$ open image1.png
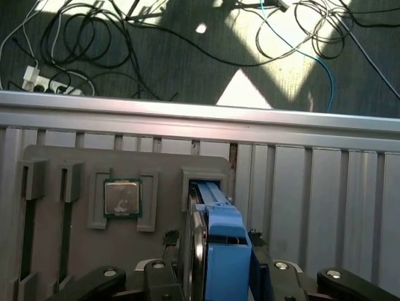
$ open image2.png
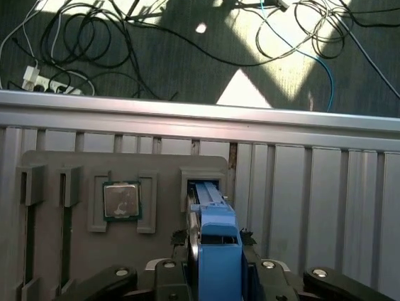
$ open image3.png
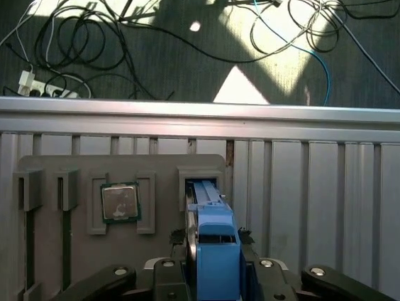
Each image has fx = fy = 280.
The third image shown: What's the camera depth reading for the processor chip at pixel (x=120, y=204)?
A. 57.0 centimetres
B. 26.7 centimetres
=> B
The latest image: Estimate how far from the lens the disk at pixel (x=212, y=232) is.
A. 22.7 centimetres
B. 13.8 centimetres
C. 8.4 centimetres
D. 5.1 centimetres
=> B
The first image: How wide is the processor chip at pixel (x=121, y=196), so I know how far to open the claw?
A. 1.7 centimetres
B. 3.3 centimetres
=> B
